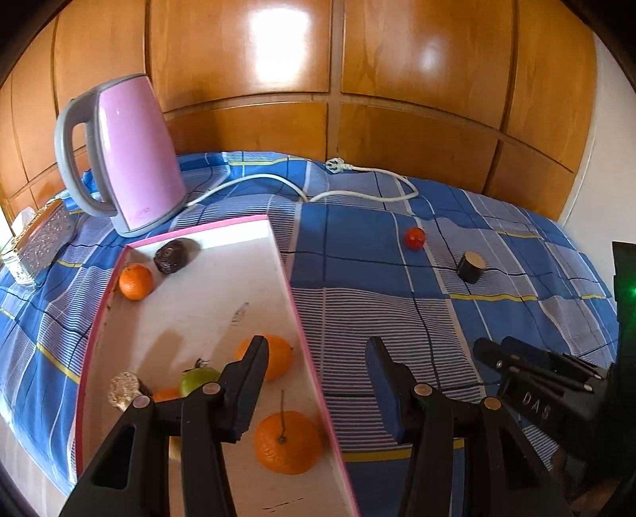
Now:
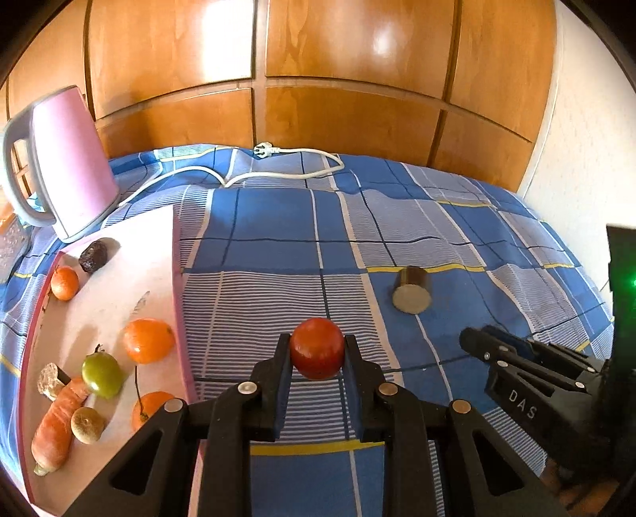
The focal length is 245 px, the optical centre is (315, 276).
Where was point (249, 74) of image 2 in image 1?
[324, 88]
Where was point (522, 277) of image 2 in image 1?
[565, 308]
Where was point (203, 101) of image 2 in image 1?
[277, 109]
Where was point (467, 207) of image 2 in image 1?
[520, 238]
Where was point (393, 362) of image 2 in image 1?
[478, 378]
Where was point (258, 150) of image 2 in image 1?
[331, 165]
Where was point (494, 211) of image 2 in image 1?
[542, 243]
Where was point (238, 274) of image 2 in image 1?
[340, 291]
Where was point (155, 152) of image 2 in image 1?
[223, 154]
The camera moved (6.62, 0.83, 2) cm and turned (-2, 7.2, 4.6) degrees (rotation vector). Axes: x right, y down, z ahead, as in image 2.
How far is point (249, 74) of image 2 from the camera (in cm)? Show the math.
In image 1: (324, 88)
Lens distortion: too large to triangulate
Estimated depth ≈ 31.2 cm
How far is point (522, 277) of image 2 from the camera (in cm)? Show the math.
In image 1: (565, 308)
Lens distortion: too large to triangulate
Estimated depth ≈ 24.6 cm
